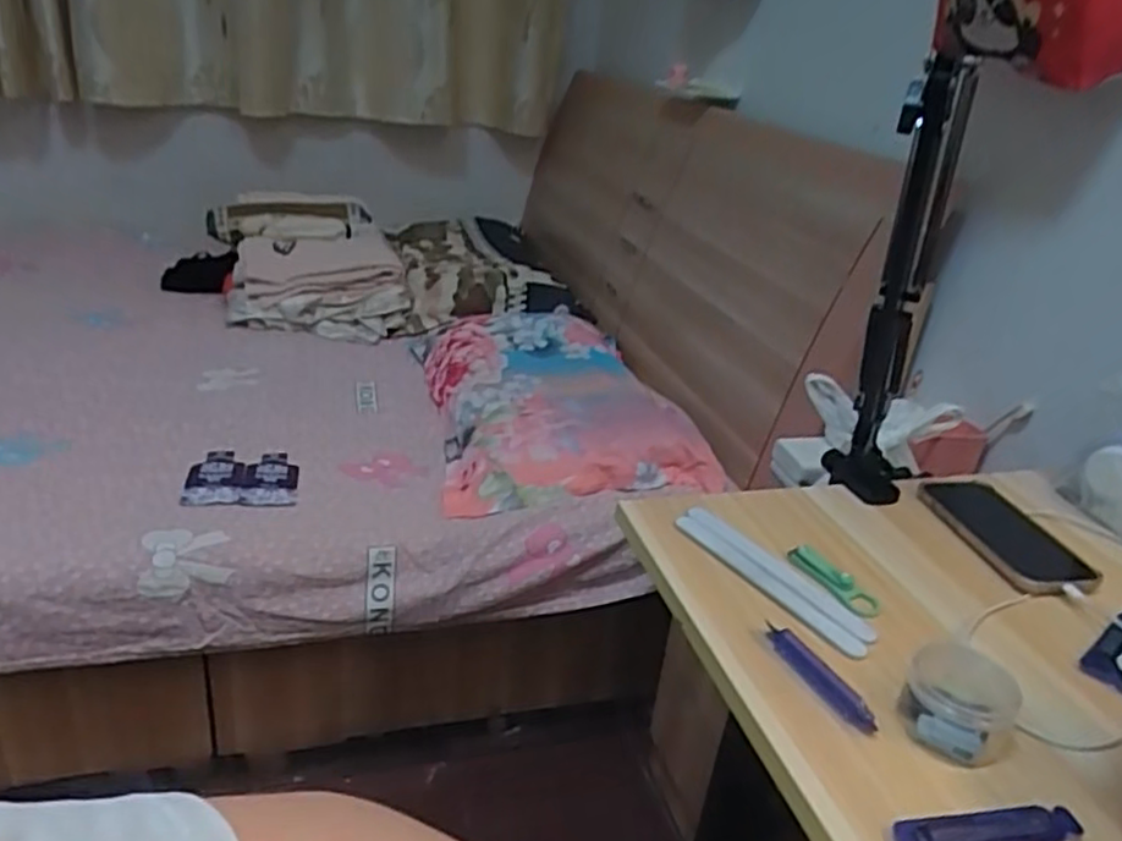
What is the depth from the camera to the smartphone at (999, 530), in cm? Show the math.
Edges: (945, 481), (1087, 593)
Real size across the line of sight ≈ 15.0 cm
Size in pixels = √((1087 − 945)² + (593 − 481)²) = 181 px
Focal length ≈ 810 px
Depth = focal length × real size / size in pixels = 810 × 15.0 / 181 = 67.1 cm
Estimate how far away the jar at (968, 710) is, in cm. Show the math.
Edges: (906, 676), (1013, 730)
Real size across the line of sight ≈ 7.0 cm
Size in pixels = √((1013 − 906)² + (730 − 676)²) = 120 px
Depth = focal length × real size / size in pixels = 810 × 7.0 / 120 = 47.2 cm
